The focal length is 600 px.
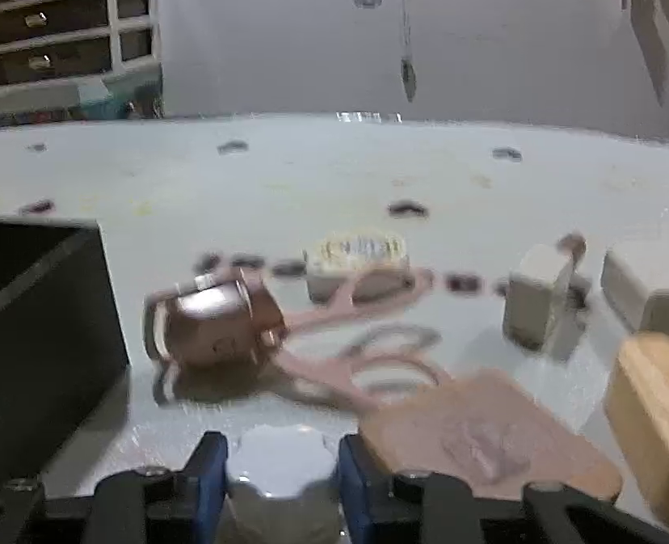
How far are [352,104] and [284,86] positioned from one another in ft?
0.489

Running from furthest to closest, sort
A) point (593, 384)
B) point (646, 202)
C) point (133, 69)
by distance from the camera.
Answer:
point (133, 69) → point (646, 202) → point (593, 384)

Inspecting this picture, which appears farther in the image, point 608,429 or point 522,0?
point 522,0

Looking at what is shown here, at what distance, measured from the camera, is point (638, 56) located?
1003 mm

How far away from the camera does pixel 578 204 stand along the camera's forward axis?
407 mm

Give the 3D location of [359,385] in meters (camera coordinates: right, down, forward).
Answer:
(0.010, 0.045, 0.238)

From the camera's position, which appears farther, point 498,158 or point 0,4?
point 0,4

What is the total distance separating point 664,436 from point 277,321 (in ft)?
0.497

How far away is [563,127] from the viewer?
1103mm

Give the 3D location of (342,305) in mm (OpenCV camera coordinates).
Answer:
(3, 14, 259)

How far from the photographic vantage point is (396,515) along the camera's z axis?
0.093 meters

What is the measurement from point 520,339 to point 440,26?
3.183 feet

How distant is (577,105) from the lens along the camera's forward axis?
3.534 ft

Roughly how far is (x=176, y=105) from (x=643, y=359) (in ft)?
4.051

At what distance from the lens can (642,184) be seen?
44.9cm

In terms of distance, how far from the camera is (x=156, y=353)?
23.7cm

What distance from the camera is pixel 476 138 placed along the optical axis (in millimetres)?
558

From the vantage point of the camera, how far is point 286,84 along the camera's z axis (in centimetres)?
120.5

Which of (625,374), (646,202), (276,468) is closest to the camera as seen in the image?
(276,468)

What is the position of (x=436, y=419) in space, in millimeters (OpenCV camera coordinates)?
(35, 49, 196)

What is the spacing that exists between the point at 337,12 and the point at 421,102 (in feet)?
0.801

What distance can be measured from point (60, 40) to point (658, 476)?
119.1cm

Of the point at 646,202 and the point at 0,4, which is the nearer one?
the point at 646,202
